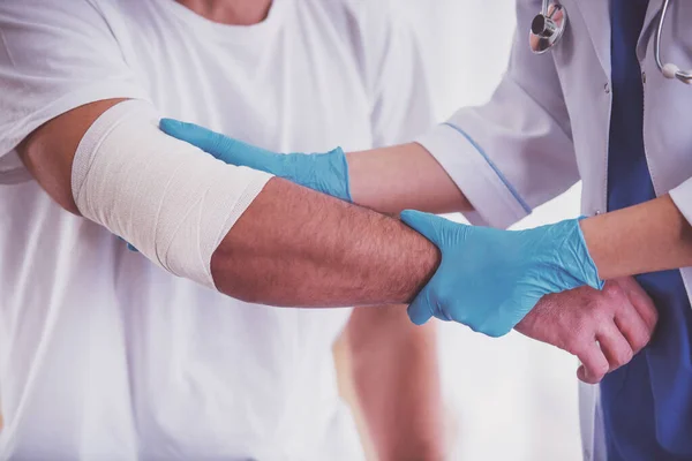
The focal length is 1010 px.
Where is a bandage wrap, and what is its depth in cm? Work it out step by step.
Position in the image: (159, 190)
Opposite edges: (83, 137), (224, 234)
Size in the image = sqrt((224 - 83)^2 + (234 - 137)^2) = 171 px
Real size ≈ 16.2 cm
Depth = focal length * real size / size in the image = 1010 * 16.2 / 171 = 95.7 cm
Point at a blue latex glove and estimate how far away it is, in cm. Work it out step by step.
Position in the image: (498, 272)
Opposite edges: (415, 297), (591, 261)
Size in the image = sqrt((591 - 415)^2 + (297 - 261)^2) = 180 px
Real size ≈ 17.4 cm
Depth = focal length * real size / size in the image = 1010 * 17.4 / 180 = 97.6 cm
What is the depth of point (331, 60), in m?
1.222
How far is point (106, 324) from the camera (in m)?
1.137
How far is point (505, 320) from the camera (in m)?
0.988
